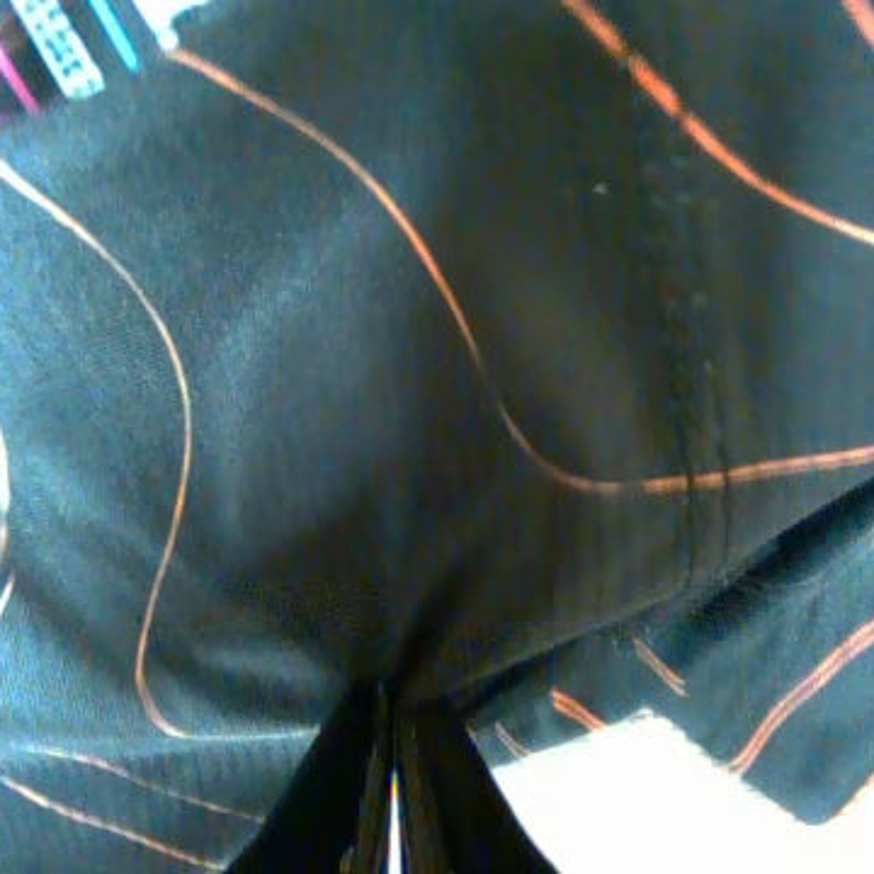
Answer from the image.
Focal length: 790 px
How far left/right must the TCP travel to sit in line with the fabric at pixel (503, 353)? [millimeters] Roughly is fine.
right 11
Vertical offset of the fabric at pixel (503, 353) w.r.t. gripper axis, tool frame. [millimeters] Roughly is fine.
up 46
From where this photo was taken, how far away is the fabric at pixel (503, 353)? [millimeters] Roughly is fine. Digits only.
78
